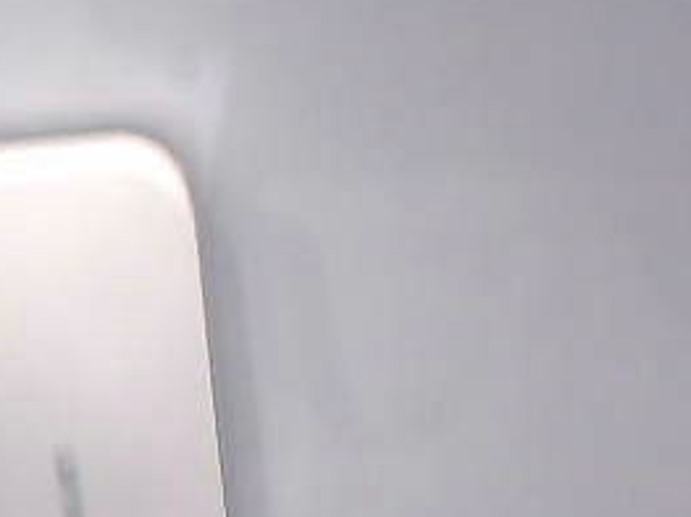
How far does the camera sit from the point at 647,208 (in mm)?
263

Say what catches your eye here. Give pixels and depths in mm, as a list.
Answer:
- eraser (66,415): 248 mm

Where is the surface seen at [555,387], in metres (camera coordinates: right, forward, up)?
(0.046, 0.275, -0.029)

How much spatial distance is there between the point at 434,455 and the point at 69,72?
0.392 feet

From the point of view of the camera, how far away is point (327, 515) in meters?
0.278

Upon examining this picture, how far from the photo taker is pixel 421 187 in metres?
0.256

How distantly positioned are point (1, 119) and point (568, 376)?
0.446ft

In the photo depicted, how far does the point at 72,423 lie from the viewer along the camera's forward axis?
24.9 cm

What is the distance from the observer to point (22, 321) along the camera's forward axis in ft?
0.782

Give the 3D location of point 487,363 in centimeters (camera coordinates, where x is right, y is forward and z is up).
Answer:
(3.1, 27.2, -2.3)

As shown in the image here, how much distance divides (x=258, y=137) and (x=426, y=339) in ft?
0.195

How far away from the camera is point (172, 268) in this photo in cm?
23.8

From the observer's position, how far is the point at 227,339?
259mm

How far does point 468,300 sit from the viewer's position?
266 mm
